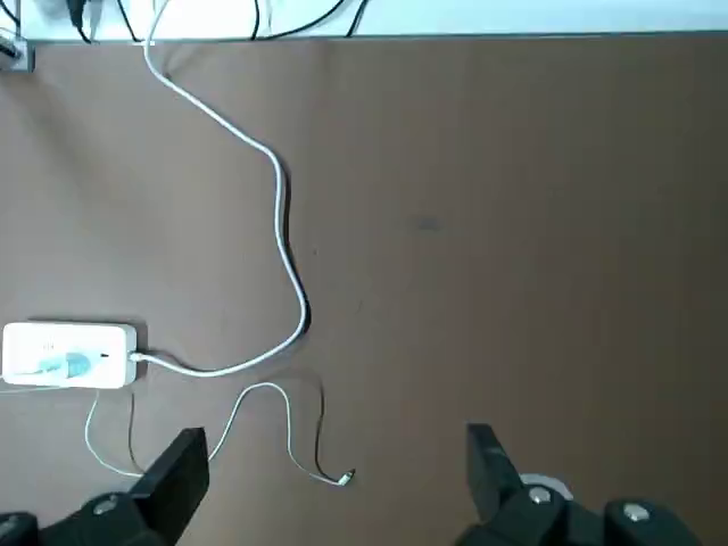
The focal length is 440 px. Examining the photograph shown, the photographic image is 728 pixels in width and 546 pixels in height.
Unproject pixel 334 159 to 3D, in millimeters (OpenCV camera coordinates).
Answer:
(-43, -163, 622)

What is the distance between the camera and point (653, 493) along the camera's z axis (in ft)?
1.98

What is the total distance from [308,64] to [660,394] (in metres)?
0.67

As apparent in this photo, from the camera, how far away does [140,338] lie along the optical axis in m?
0.64

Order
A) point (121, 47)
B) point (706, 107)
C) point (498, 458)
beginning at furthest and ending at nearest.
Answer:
1. point (121, 47)
2. point (706, 107)
3. point (498, 458)

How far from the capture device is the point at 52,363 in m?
0.62

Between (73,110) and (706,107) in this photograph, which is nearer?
(706,107)

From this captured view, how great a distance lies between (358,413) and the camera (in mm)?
626

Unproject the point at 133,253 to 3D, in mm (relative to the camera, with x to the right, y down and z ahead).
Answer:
(-338, -32, 639)

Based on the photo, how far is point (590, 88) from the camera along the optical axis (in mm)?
601

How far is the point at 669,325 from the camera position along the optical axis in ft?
1.97

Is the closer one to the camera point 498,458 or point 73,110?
point 498,458

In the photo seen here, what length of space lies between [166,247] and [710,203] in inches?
29.95

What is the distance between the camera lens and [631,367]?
1.981ft

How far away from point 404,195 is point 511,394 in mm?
316

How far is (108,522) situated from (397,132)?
592 millimetres

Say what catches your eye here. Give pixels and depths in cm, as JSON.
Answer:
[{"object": "strip", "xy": [69, 354], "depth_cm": 61.5}]

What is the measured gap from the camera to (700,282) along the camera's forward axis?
0.60 meters
